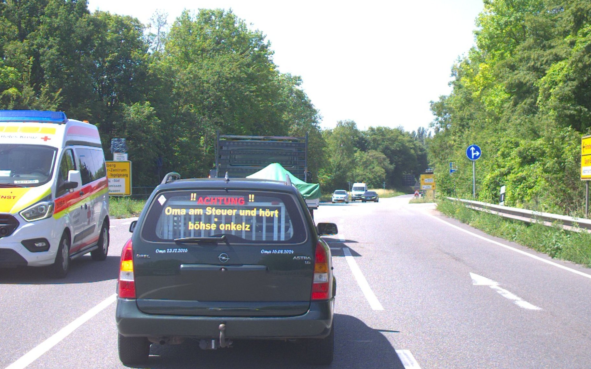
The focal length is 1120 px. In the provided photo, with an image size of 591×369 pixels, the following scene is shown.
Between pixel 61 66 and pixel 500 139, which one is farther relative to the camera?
pixel 61 66

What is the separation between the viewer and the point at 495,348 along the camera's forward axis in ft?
32.4

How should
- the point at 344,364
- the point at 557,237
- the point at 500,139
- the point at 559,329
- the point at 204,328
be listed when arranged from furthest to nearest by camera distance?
the point at 500,139
the point at 557,237
the point at 559,329
the point at 344,364
the point at 204,328

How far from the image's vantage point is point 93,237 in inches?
669

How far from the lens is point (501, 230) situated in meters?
29.8

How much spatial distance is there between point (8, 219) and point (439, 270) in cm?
686

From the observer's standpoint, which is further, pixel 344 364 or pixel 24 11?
pixel 24 11

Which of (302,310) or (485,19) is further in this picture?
(485,19)

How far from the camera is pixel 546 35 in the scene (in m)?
49.4

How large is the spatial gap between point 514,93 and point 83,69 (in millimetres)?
27188

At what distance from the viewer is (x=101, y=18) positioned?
7083cm

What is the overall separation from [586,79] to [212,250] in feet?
98.7

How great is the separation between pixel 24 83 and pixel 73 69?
481 cm

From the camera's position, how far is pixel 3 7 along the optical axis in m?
67.1

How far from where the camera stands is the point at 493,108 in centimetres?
6246

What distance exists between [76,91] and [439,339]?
200 feet

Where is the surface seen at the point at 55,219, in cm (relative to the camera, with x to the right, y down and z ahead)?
(-333, 48, 1543)

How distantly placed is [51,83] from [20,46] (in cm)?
378

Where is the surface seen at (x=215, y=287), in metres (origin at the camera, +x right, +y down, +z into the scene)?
(-0.56, 0.72, 7.85)

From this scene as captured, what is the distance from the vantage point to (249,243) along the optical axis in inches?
328

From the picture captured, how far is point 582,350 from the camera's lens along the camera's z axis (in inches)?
385

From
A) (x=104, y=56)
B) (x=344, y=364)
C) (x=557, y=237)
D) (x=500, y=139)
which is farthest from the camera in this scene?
(x=104, y=56)

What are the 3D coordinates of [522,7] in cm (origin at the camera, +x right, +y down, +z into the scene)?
(1051, -818, 5179)
